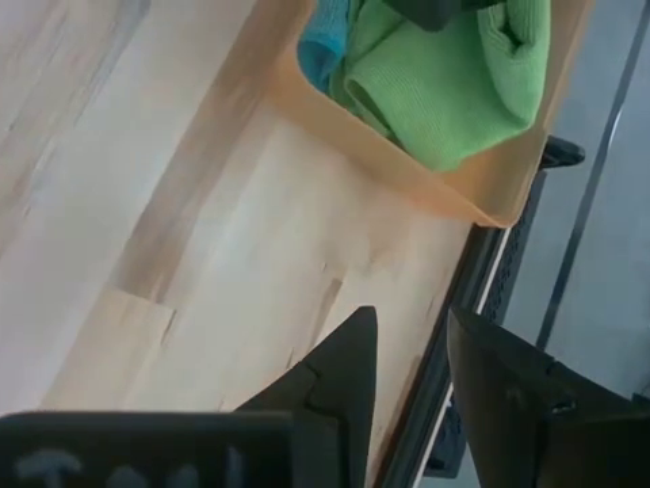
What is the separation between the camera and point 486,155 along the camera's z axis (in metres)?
0.357

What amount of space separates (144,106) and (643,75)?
254.4cm

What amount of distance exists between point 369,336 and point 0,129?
0.712 ft

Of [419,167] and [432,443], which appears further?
[432,443]

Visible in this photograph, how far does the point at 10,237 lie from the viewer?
22.2cm

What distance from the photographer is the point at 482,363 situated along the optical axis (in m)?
0.076

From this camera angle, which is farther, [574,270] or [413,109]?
[574,270]

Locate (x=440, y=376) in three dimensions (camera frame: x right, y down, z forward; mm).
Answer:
(92, 104, 337)

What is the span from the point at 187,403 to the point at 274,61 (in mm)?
210

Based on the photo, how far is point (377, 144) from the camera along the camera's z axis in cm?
24.5

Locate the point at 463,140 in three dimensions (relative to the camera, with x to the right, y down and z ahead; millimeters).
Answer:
(92, -69, 283)

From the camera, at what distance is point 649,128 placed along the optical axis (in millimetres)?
2049

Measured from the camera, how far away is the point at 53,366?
9.14 inches

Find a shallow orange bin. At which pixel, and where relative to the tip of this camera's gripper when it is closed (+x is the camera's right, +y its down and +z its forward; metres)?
(469,183), offset (0.097, -0.068, 0.243)

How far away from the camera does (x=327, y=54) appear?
0.233m

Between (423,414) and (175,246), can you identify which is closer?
(175,246)

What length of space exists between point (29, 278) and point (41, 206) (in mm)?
35

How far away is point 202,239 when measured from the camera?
261mm
